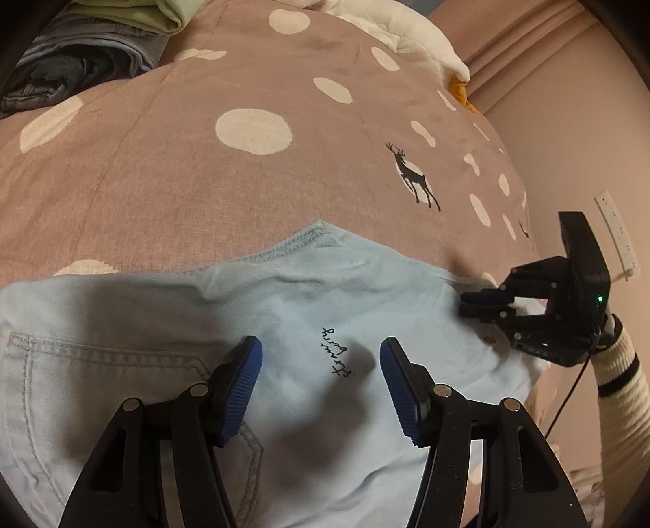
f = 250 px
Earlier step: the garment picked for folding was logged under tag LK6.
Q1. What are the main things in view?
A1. Grippers, light blue denim garment, spotted bedding, folded clothes, a sleeved arm, wall outlet strip

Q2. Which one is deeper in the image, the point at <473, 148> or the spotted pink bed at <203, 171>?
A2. The point at <473, 148>.

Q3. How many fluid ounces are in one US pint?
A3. 16 US fluid ounces

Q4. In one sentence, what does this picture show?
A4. Black gripper jaws with blue pads are held over a light blue denim garment on a pink spotted bed, with another black gripper device on an arm at the right.

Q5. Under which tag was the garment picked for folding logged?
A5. LK6

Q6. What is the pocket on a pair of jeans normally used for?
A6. It is used for carrying small items such as a phone, coins or keys.

